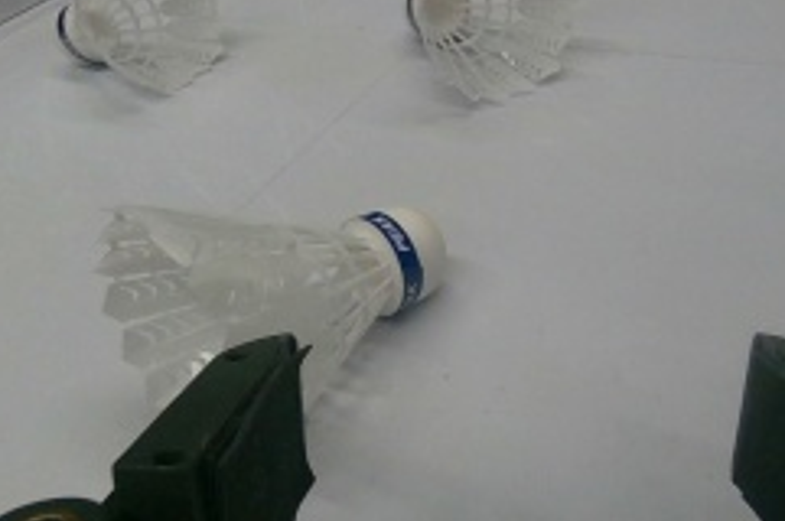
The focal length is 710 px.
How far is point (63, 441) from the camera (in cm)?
17.3
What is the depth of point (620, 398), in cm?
16.2
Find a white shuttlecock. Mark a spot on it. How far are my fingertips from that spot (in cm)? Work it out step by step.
Where the fingertips would meet: at (520, 405), depth ≈ 11.2 cm
White shuttlecock: at (493, 17), depth ≈ 27.3 cm
Ahead = object depth - fingertip depth = 27.3 - 11.2 = 16.1 cm
Right of the fingertips ≈ 0.2 cm
Down from the fingertips ≈ -14.1 cm
Total distance = sqrt(ahead^2 + right^2 + down^2) = sqrt(16.1^2 + 0.2^2 + (-14.1)^2) = 21.4 cm
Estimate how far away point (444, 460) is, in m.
0.156
